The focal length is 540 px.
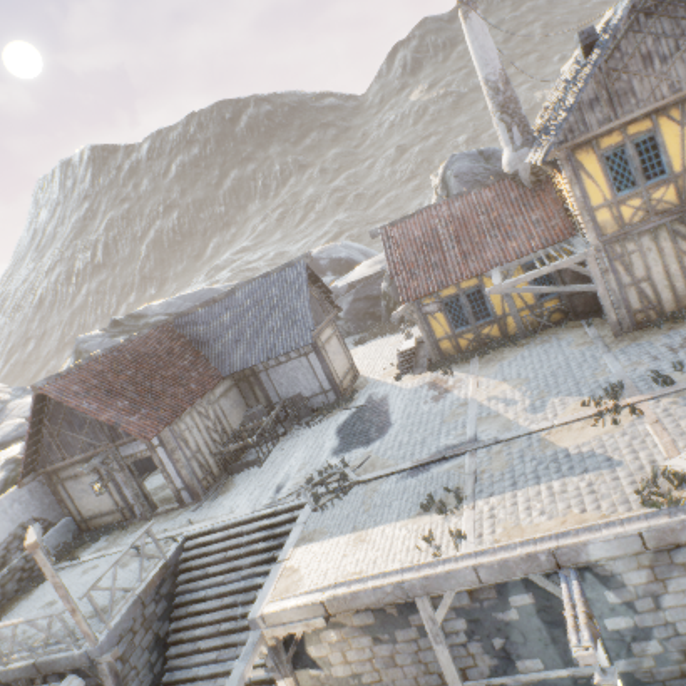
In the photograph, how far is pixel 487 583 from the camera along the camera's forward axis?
9878 mm

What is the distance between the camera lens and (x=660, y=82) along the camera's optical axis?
1364 cm

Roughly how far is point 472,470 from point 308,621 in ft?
16.2

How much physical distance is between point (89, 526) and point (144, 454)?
438 cm

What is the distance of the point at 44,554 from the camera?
12756mm

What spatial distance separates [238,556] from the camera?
1554 centimetres

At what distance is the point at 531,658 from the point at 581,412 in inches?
221

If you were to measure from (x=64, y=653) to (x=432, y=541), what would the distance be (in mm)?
9628

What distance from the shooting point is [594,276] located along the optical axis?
625 inches

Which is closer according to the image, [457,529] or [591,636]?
[591,636]

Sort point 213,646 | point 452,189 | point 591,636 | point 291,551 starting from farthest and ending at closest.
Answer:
point 452,189, point 213,646, point 291,551, point 591,636

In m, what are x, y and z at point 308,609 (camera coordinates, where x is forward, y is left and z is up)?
(11.11, 0.69, -5.39)

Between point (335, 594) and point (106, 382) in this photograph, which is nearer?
point (335, 594)

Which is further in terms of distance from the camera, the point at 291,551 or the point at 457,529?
the point at 291,551

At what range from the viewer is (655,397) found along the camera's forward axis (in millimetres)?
12242

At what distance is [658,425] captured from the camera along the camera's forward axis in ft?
36.9

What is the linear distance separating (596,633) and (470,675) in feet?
11.4

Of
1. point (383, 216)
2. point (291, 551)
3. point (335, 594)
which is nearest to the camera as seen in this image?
point (335, 594)

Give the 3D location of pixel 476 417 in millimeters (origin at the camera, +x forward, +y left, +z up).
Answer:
(15471, -3851, -2125)

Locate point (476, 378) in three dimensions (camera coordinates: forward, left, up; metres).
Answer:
(18.19, -4.54, -1.20)

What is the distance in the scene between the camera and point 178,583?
52.8ft

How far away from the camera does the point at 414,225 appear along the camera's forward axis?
2131cm

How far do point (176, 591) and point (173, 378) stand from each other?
7819mm
